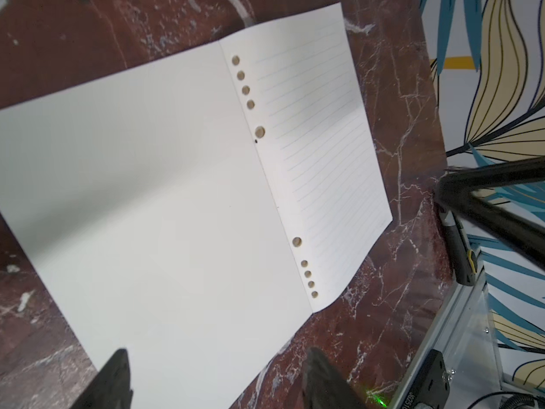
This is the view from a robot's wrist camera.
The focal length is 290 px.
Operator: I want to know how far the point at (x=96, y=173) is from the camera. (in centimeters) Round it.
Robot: 14 cm
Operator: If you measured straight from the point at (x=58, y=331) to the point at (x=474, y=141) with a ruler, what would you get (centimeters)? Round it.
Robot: 57 cm
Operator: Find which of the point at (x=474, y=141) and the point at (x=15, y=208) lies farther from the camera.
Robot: the point at (x=474, y=141)
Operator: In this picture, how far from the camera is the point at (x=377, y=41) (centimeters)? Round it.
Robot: 33 cm
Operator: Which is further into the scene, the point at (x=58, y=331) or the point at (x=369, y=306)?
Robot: the point at (x=369, y=306)
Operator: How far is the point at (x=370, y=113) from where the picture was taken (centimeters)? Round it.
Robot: 33 cm
